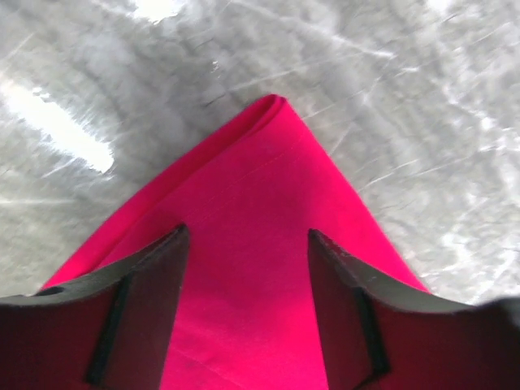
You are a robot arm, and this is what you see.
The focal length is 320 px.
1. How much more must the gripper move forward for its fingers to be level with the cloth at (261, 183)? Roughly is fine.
2 centimetres
